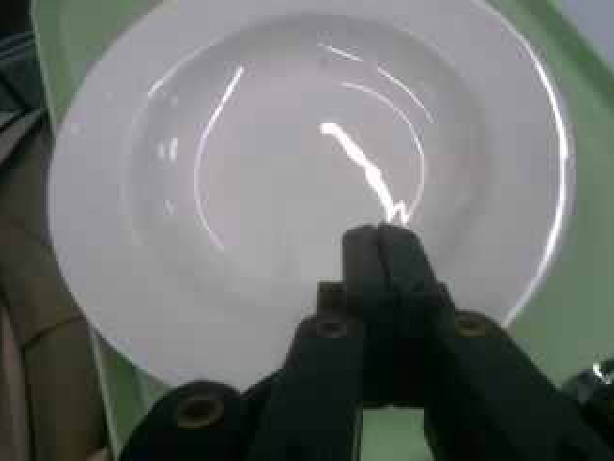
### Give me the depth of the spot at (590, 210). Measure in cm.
17.8 centimetres, roughly.

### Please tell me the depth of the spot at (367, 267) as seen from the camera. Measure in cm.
Roughly 8.7 centimetres from the viewpoint.

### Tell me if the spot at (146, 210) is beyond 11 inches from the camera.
Nope

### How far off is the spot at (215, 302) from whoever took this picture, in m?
0.164 metres.

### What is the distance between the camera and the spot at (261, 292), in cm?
Somewhere near 17.5 centimetres.

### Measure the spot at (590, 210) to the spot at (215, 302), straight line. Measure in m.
About 0.167 metres, straight-line.

